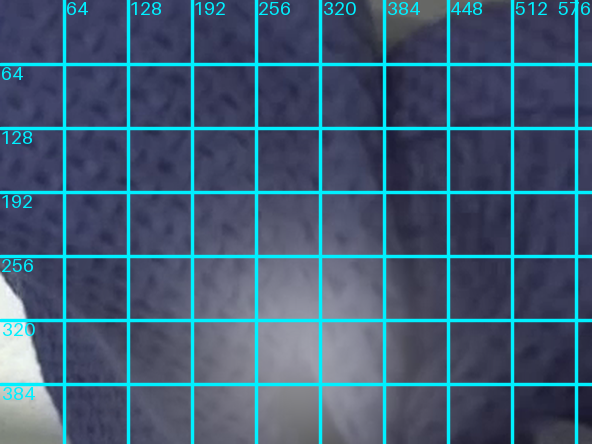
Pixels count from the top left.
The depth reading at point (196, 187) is 14.4 cm.
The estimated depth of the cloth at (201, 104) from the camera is 14.3 cm.
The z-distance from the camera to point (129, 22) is 14.1 cm.
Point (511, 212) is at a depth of 13.9 cm.
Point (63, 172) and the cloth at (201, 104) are 2.0 cm apart.
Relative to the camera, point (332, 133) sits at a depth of 14.2 cm.
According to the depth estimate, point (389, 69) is 15.1 cm from the camera.
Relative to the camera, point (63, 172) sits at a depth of 14.2 cm.
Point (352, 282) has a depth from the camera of 14.0 cm.
